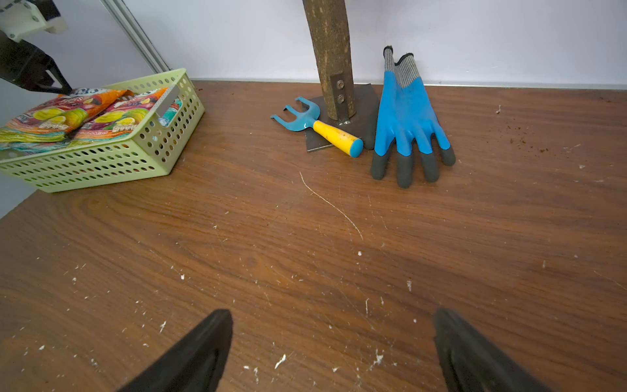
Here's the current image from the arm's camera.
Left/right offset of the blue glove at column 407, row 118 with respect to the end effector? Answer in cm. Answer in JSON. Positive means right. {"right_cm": 12.1}
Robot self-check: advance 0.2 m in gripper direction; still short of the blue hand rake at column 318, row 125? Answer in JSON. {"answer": true}
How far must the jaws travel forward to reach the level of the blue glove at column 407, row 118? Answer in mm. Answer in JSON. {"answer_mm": 279}
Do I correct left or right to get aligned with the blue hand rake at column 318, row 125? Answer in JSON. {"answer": "left"}
